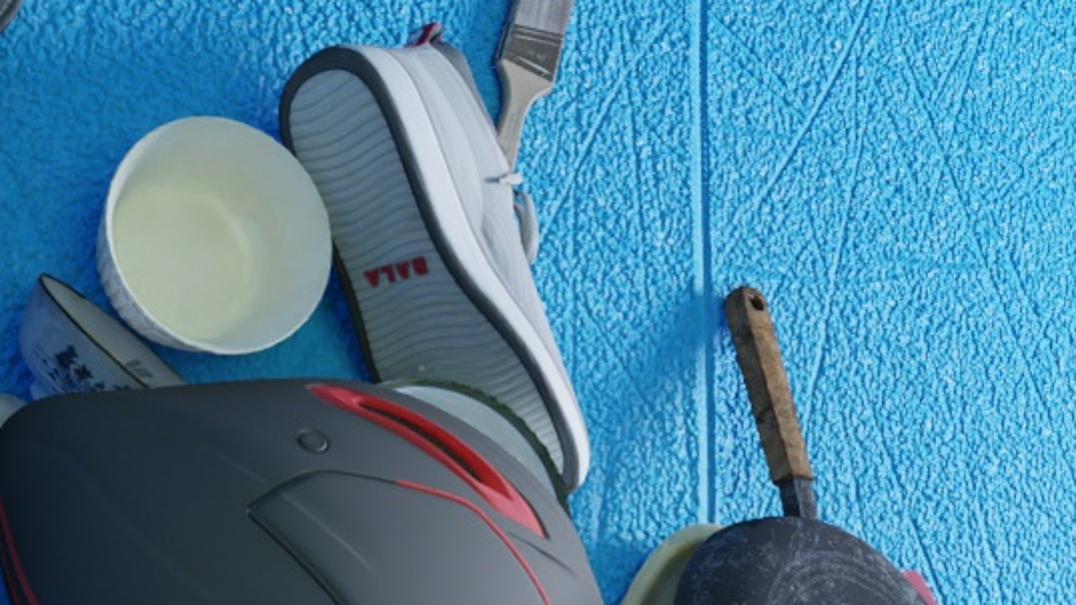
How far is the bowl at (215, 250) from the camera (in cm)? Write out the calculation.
Edge pixels: (216, 117), (216, 355)
True size parallel to the image plane ≈ 11.7 cm
Apparent size = 355 − 117 = 238 px
Focal length ≈ 1840 px
Distance = focal length × true size ÷ apparent size = 1840 × 11.7 ÷ 238 = 90.5 cm
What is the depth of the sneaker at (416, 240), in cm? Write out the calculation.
Edge pixels: (392, 46), (562, 497)
True size parallel to the image plane ≈ 25.2 cm
Apparent size = √((562 − 392)² + (497 − 46)²) = 482 px
Distance = focal length × true size ÷ apparent size = 1840 × 25.2 ÷ 482 = 96.2 cm
